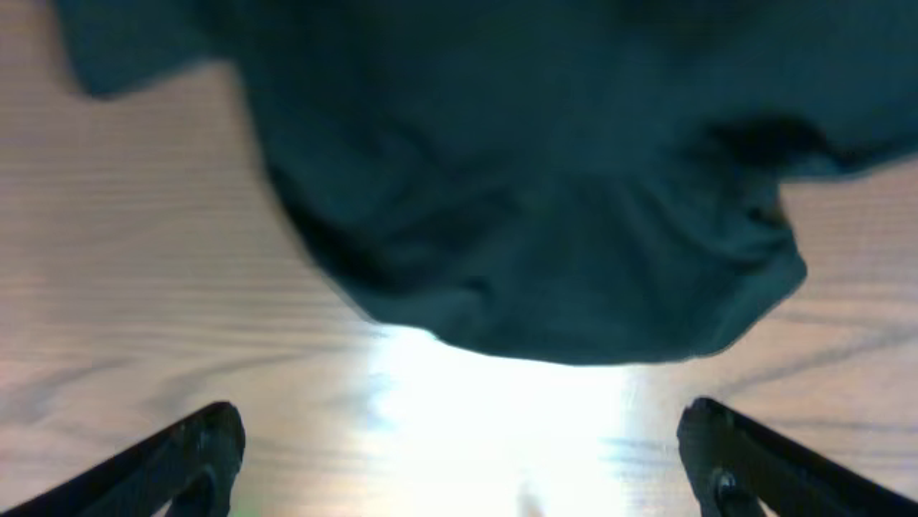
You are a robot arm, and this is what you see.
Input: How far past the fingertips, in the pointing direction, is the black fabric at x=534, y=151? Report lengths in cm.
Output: Close to 12.7 cm.
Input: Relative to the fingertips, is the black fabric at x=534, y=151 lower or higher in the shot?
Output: In the shot, the black fabric at x=534, y=151 appears higher than the fingertips.
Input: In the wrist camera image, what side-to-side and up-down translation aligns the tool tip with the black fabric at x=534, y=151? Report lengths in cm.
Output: The move is 3.1 cm to the right and 2.6 cm up.
